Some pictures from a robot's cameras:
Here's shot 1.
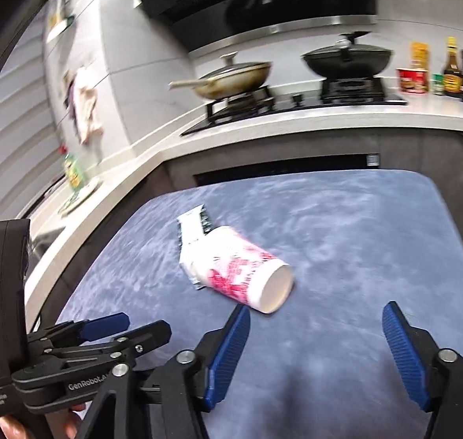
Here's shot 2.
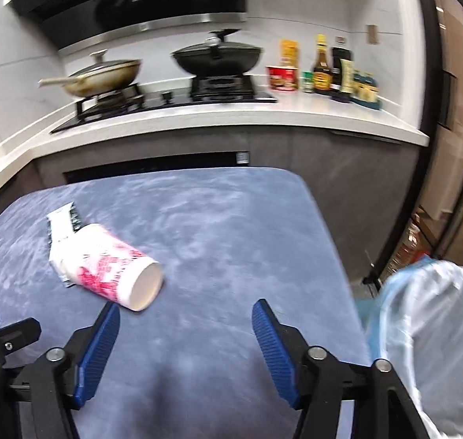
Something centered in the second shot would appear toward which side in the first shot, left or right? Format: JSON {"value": "right"}
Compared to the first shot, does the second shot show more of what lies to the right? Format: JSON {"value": "yes"}
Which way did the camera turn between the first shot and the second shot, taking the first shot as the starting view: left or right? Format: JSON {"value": "right"}
